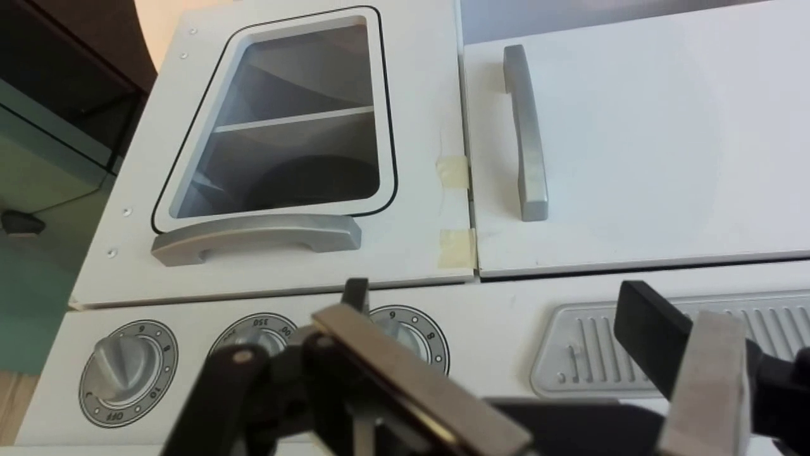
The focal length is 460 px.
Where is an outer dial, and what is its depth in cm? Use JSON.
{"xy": [120, 367], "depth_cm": 24.1}
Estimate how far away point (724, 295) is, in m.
0.21
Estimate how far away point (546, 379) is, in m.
0.21
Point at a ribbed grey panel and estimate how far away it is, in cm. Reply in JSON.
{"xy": [588, 354], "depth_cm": 20.8}
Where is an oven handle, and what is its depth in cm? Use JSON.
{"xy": [256, 237], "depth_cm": 25.1}
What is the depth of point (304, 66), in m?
0.40
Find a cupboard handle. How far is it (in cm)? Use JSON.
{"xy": [527, 133], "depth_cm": 24.5}
